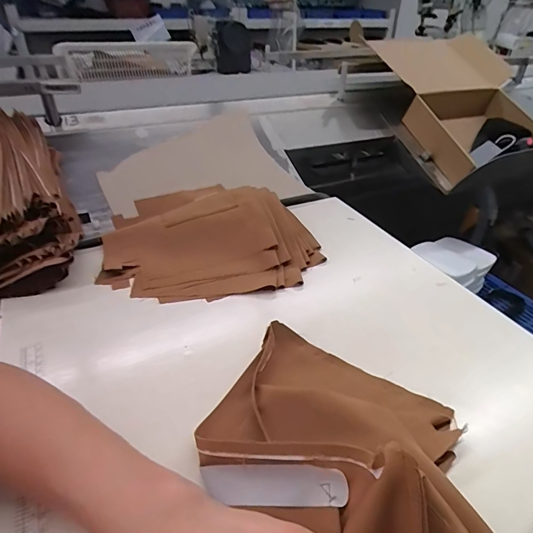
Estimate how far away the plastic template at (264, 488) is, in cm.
27.2
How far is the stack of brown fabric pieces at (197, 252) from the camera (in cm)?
54.5
